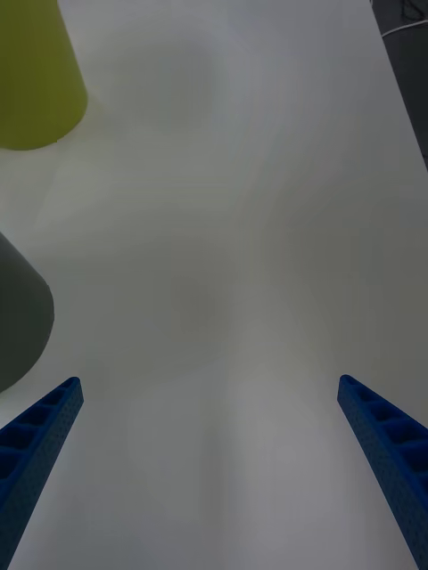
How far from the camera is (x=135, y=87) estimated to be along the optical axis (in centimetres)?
50.0

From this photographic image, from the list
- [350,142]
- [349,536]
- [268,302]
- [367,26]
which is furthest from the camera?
[367,26]

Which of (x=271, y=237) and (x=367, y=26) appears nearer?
(x=271, y=237)

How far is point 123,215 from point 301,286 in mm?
225

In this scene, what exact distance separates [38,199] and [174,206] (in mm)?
176

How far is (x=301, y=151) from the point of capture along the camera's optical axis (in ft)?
1.436

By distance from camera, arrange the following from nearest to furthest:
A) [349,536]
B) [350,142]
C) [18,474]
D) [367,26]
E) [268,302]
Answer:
[18,474] < [349,536] < [268,302] < [350,142] < [367,26]

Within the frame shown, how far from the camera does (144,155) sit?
0.454 metres

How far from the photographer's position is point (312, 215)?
0.401 m

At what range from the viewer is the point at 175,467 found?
0.315 metres

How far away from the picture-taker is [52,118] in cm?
44.9

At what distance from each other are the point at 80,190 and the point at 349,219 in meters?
0.328

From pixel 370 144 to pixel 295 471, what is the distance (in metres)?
0.385

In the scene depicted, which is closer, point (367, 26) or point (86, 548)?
point (86, 548)

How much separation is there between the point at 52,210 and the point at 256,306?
280 mm

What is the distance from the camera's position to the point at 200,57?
0.512 meters

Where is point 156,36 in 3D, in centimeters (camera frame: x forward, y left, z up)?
(53.7, 8.7, 38.8)

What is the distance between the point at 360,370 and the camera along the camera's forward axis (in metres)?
0.333

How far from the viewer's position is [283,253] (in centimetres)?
38.6

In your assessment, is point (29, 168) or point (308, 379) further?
point (29, 168)

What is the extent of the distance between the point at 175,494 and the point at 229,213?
0.962ft

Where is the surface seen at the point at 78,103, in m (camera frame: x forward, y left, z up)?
(0.467, 0.181, 0.246)

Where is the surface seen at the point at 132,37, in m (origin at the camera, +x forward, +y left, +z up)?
(0.539, 0.125, 0.388)
